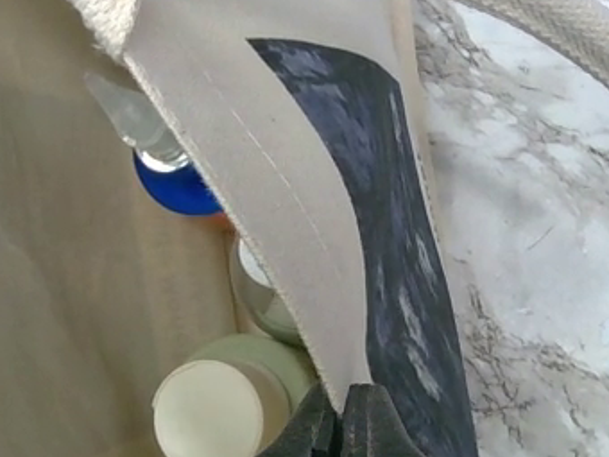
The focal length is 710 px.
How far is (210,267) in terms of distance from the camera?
369 mm

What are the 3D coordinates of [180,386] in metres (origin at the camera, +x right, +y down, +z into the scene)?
(-0.049, 0.062, 0.279)

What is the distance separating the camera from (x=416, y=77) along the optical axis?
1.418 ft

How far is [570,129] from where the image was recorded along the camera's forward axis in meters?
0.41

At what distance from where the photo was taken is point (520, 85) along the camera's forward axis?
426mm

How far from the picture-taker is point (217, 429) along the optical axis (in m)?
0.27

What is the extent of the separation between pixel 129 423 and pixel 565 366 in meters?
0.24

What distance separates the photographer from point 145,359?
34.8cm

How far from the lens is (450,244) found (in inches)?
16.54

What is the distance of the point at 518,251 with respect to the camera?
0.41m

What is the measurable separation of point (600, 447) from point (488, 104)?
0.21 m

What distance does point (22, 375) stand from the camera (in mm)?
299

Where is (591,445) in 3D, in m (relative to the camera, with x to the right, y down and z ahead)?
(0.167, 0.125, 0.384)

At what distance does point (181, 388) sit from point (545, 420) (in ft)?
0.74

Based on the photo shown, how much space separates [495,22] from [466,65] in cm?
3.1

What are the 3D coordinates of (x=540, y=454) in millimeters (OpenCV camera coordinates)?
(137, 132, 390)
